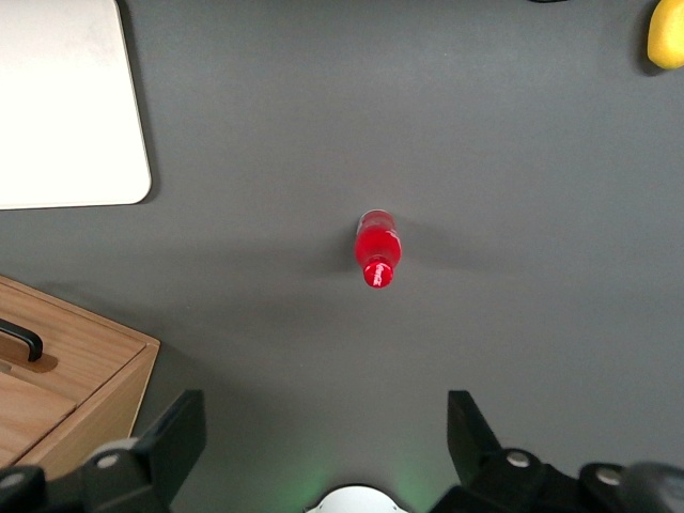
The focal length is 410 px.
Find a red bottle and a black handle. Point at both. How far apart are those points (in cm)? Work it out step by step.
Red bottle: pixel (378, 246), depth: about 42.5 cm
Black handle: pixel (22, 333), depth: about 49.0 cm
Difference across the image: about 43.5 cm
Depth difference = 49.0 - 42.5 = 6.5 cm
Total distance = sqrt(difference across the image^2 + depth difference^2) = sqrt(43.5^2 + 6.5^2) = 44.0 cm
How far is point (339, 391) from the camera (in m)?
0.644
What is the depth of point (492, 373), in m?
0.620
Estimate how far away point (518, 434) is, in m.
0.651
